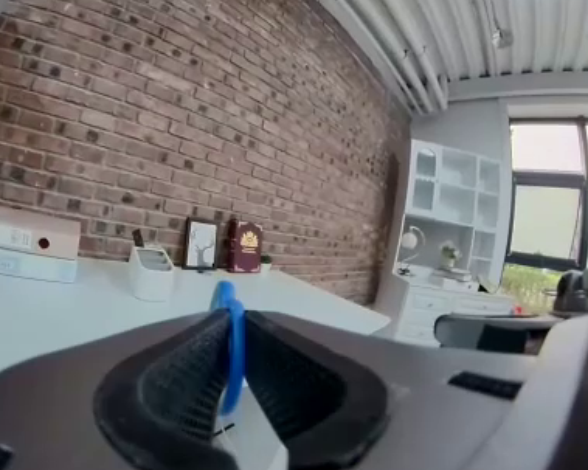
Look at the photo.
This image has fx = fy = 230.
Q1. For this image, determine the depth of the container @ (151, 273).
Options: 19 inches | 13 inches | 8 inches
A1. 19 inches

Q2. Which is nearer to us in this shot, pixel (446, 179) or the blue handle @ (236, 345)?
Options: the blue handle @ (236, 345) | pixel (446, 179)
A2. the blue handle @ (236, 345)

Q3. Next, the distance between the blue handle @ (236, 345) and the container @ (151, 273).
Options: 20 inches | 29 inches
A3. 20 inches

